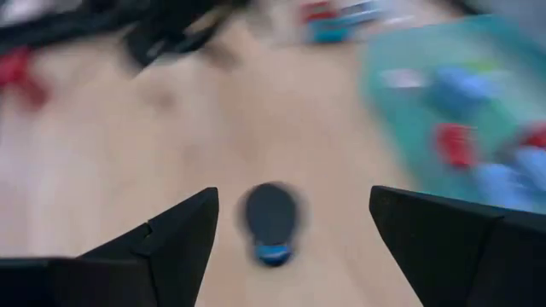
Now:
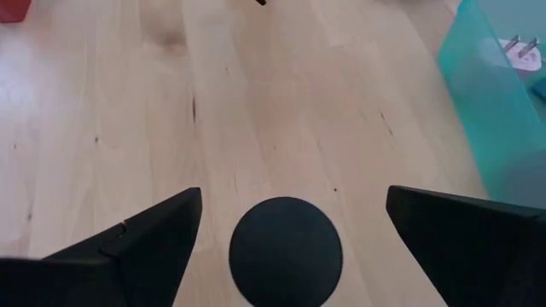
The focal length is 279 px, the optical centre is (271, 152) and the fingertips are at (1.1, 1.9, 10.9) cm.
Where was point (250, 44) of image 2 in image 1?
[222, 100]
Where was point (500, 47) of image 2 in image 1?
[393, 77]
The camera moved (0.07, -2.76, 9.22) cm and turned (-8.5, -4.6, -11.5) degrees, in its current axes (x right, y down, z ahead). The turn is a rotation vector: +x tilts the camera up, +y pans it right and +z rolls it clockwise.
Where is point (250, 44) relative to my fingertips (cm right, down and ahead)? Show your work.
Same point in image 1: (222, 100)
Lens distortion: small
Corrected for the turn = (222, 100) rotated by (8.5, 4.6, 11.5) degrees = (259, 50)
Shift in x = 259 - 250 = 9 px, too small to triangulate
Depth by eye ≈ 28.5 cm
Right of the camera = (x - centre x) · depth / focal length = (250 - 271) · 28.5 / 279 = -2.1 cm
Down from the camera = (y - centre y) · depth / focal length = (44 - 152) · 28.5 / 279 = -11.0 cm
From the fingertips = (right, down, depth) - fingertips = (-2.1, -11.0, 28.5) - (1.1, 1.9, 10.9) = (-3.2, -12.9, 17.6) cm
Between the fingers? no
